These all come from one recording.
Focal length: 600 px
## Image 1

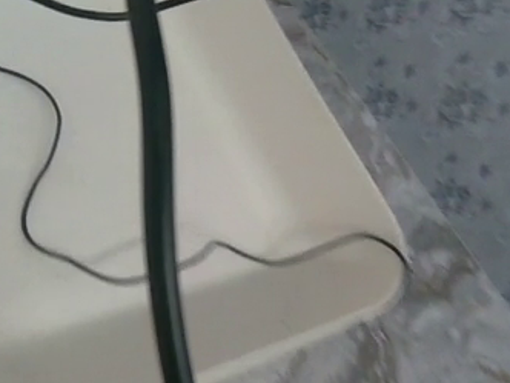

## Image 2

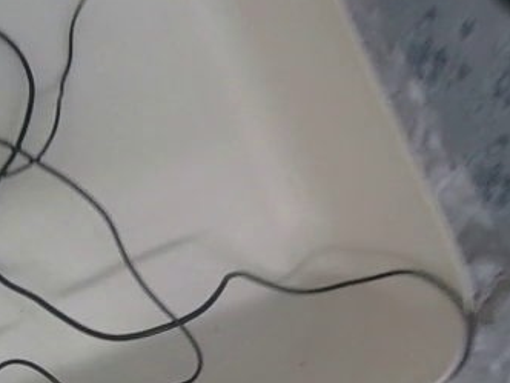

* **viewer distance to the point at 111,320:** 26 centimeters.
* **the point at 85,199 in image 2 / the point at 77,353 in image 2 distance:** 7 centimeters.
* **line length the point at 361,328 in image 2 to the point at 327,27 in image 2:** 15 centimeters.
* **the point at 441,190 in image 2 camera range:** 41 centimeters.
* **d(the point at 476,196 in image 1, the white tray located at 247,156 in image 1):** 25 centimeters.
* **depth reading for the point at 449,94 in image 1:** 56 centimeters.
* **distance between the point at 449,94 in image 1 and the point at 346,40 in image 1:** 12 centimeters.
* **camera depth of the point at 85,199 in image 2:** 28 centimeters.
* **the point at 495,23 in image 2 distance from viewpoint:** 47 centimeters.
